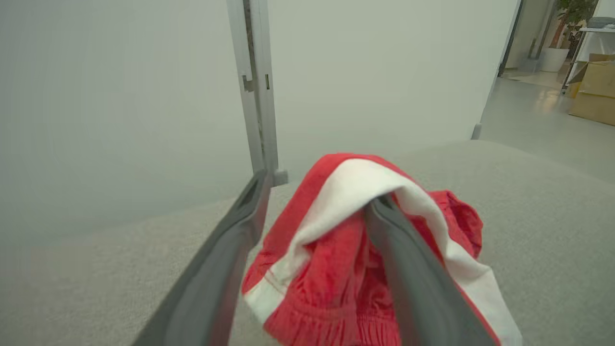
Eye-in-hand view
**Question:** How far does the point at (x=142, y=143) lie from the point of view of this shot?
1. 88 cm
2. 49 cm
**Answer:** 2

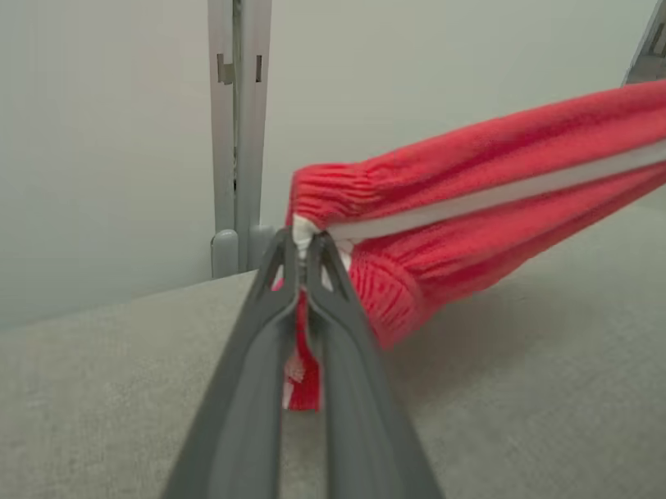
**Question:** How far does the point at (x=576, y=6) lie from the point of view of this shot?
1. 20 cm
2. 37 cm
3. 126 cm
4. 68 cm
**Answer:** 4

